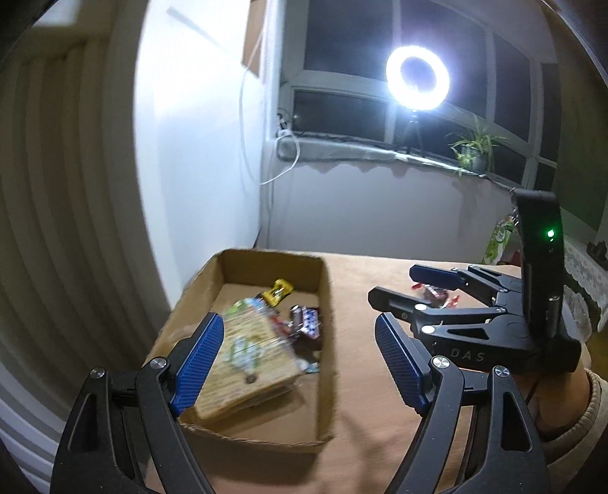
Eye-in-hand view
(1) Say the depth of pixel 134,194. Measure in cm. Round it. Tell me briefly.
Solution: About 15 cm.
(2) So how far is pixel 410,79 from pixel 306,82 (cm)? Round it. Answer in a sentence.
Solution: They're about 80 cm apart.
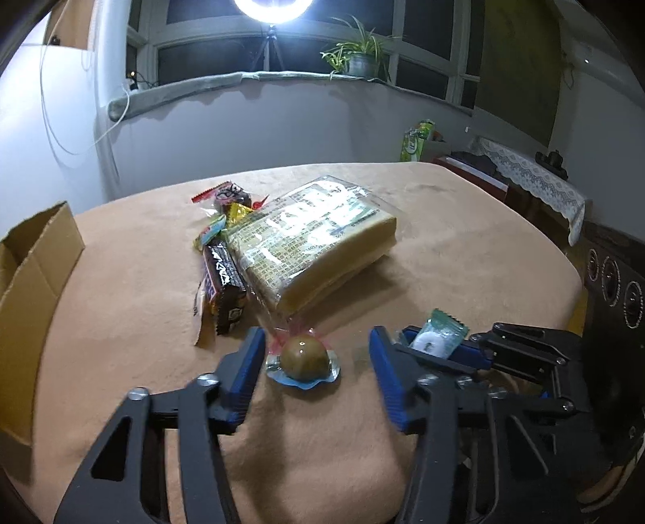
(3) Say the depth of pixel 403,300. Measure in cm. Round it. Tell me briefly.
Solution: About 18 cm.
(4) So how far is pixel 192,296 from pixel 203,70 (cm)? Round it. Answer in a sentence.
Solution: They're about 150 cm apart.
